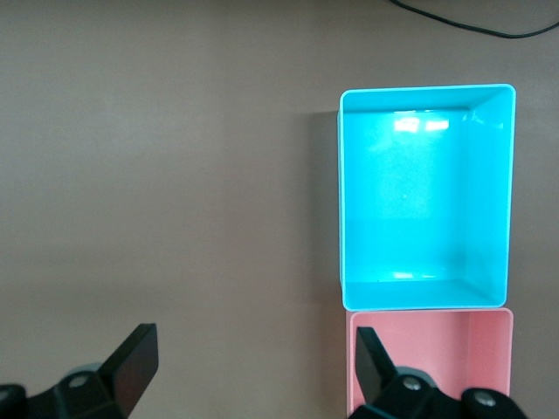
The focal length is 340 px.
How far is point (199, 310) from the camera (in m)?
0.610
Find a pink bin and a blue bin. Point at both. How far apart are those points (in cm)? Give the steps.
Pink bin: pixel (463, 346), depth ≈ 59.7 cm
Blue bin: pixel (425, 152), depth ≈ 56.5 cm
Offset in the image plane ≈ 35.1 cm
Depth offset = 59.7 - 56.5 = 3.2 cm
Distance = √(offset in the image plane² + depth offset²) = √(35.1² + 3.2²) = 35.2 cm
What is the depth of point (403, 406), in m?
0.095
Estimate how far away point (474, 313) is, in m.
0.580
